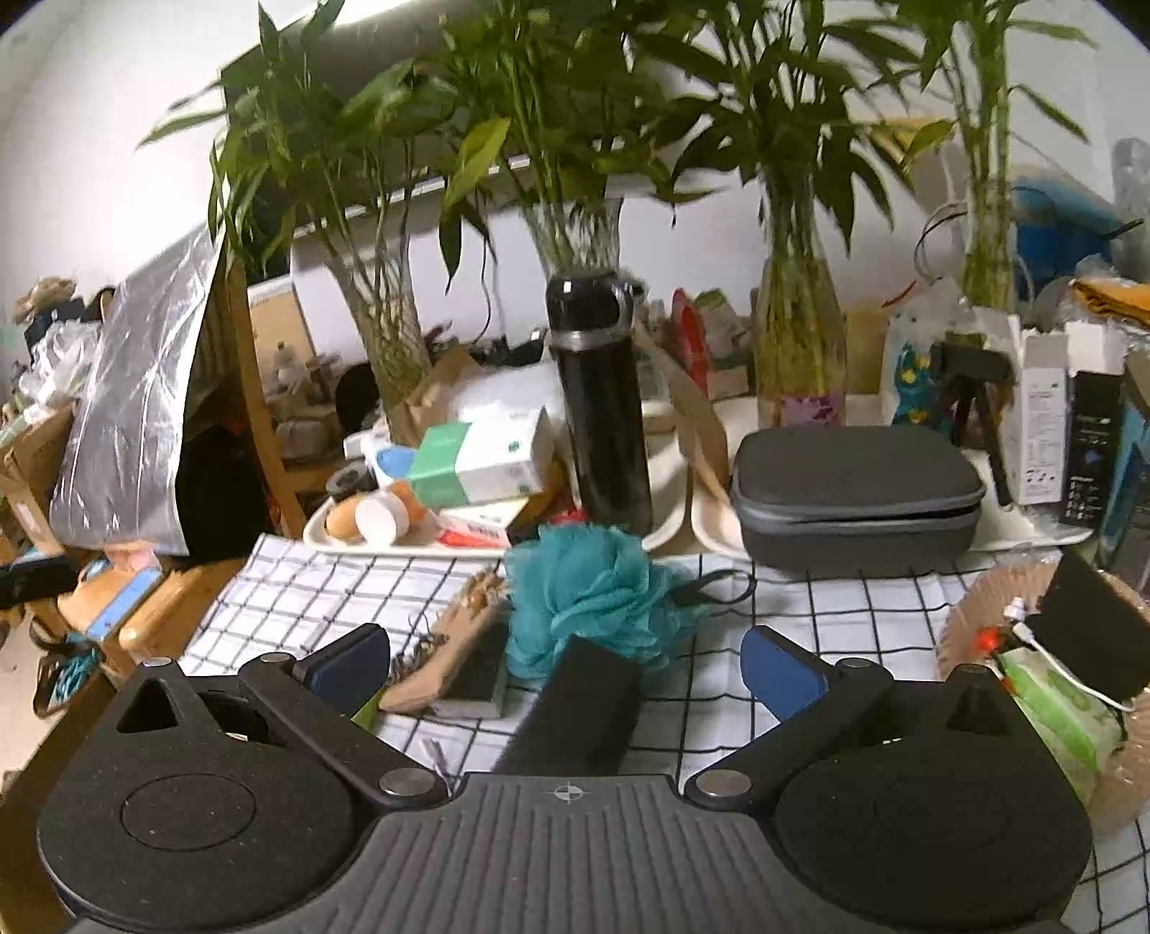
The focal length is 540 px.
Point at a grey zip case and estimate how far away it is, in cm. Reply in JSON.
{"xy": [856, 496], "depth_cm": 35.9}
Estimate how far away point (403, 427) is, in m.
0.677
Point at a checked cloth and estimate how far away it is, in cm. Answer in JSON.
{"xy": [849, 618], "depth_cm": 36.1}
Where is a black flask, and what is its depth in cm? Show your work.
Location: (601, 403)
Edge pixels: (564, 405), (641, 402)
Apparent size = √((641 - 564)² + (405 - 402)²) = 77 px
True size ≈ 6.3 cm
Depth = focal length · true size / apparent size = 540 · 6.3 / 77 = 44.2 cm
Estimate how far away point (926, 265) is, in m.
0.779
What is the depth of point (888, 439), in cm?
41.4
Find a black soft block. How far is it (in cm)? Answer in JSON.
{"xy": [583, 712], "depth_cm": 26.7}
